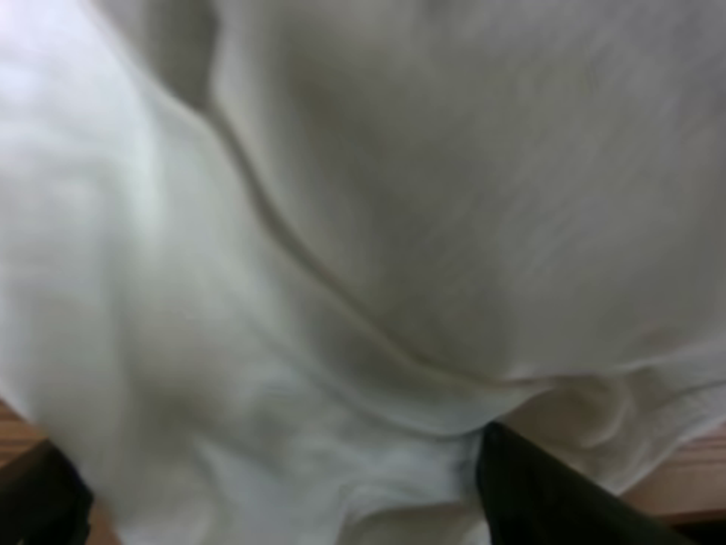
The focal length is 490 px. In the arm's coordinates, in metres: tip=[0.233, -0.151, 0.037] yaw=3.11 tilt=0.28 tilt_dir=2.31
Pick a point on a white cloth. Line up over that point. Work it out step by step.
White cloth: at (325, 232)
Spot straight below the gripper: (263, 340)
Offset right in the picture ≈ 0.016 m
Offset up in the picture ≈ 0.027 m
Picture right, in the arm's axes = (cos(yaw), sin(yaw)) = (cos(3.11), sin(3.11)) = (-1.000, 0.032)
Picture up, in the arm's axes = (-sin(yaw), cos(yaw)) = (-0.032, -1.000)
Move = offset right × picture right + offset up × picture up = 0.016 × (-1.000, 0.032) + 0.027 × (-0.032, -1.000) = (-0.017, -0.026) m
Target = tip + move = (0.233, -0.151) + (-0.017, -0.026) = (0.216, -0.177) m
Distance to move = √((-0.017)² + (-0.026)²) = 0.031 m
Lined up already (within 0.02 m)? 0.031 ≥ 0.02, so no
